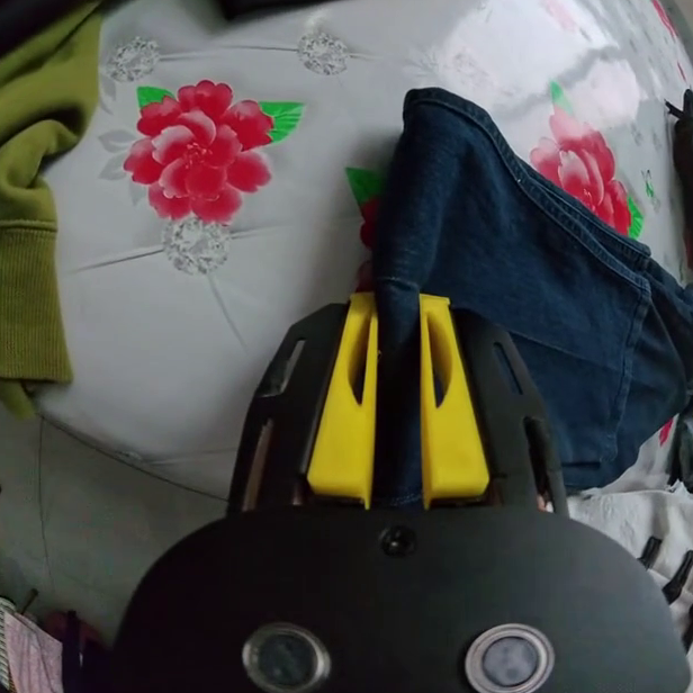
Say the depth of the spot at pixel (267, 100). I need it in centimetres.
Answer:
~13.4 cm.
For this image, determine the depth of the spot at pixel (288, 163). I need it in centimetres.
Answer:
~14.5 cm.
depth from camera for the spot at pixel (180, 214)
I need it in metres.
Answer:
~0.135 m.
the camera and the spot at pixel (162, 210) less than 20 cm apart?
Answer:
Yes.
